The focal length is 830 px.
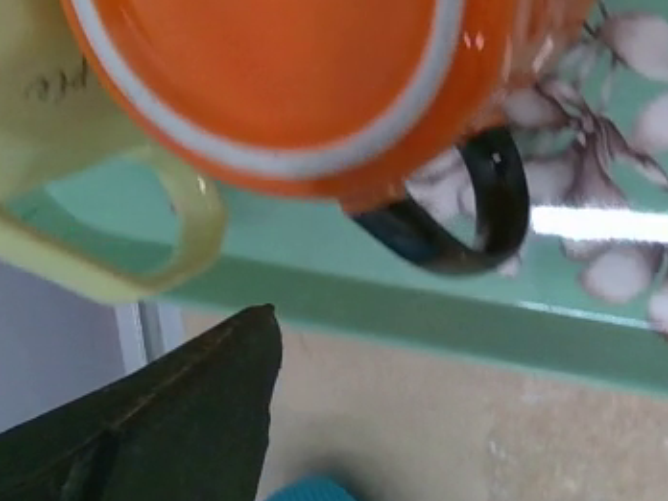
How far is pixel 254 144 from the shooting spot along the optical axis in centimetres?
14.5

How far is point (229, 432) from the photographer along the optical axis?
0.128m

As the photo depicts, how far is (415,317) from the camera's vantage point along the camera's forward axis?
246 millimetres

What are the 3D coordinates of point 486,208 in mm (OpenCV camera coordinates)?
(37, -10, 198)

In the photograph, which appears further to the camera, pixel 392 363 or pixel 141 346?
pixel 141 346

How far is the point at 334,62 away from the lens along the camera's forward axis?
0.132 metres

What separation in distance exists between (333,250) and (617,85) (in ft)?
0.329

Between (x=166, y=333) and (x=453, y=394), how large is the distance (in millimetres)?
105

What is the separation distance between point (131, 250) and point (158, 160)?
0.054m

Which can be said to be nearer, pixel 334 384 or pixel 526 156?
pixel 526 156

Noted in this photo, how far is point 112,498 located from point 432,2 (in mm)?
77

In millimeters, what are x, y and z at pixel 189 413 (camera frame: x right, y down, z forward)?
(-17, 20, 113)

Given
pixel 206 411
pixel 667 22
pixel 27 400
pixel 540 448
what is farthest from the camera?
pixel 27 400

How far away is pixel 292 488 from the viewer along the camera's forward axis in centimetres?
28.6

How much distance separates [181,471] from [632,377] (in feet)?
0.479

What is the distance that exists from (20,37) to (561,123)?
123 mm

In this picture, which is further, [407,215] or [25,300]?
[25,300]

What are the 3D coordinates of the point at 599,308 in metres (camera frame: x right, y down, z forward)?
(0.075, 0.017, 0.226)

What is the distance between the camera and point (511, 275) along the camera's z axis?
233 millimetres

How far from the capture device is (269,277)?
0.266 metres

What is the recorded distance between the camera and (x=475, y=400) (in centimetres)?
26.1

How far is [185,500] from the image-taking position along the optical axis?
11.4 cm

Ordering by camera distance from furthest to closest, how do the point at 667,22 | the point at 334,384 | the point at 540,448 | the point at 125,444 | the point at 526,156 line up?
the point at 334,384 > the point at 540,448 > the point at 526,156 > the point at 667,22 > the point at 125,444
